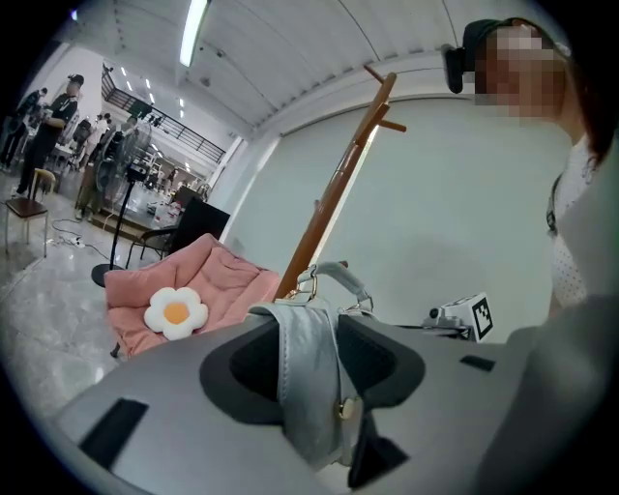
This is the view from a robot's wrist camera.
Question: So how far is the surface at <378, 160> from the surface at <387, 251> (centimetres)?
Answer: 60.8 centimetres or so.

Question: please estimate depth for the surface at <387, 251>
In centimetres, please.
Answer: I'd estimate 61.8 centimetres.

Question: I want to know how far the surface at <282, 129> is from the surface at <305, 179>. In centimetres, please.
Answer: The distance is about 144.8 centimetres.

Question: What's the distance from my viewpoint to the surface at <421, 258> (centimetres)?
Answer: 52.0 centimetres or so.

